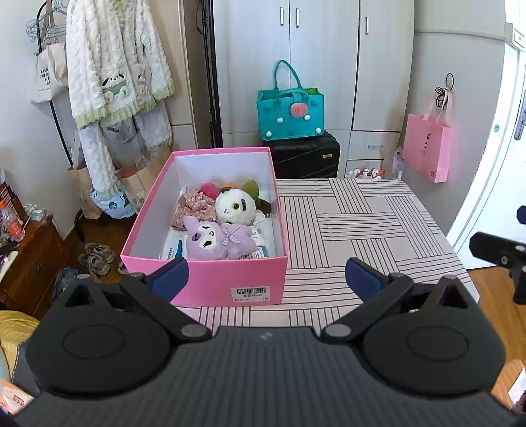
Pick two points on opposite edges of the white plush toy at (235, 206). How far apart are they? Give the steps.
True span ≈ 7.0 cm
Edges: (215, 205), (255, 207)
Span in the image = √((255 − 215)² + (207 − 205)²) = 40 px
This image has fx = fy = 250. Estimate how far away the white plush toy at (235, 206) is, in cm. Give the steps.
Depth = focal length × true span / span in the image = 250 × 7.0 / 40 = 43.8 cm
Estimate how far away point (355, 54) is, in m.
1.000
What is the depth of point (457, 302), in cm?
6.3
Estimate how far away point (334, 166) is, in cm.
113.4
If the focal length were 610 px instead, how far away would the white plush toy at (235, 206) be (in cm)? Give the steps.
Depth = focal length × true span / span in the image = 610 × 7.0 / 40 = 106.8 cm
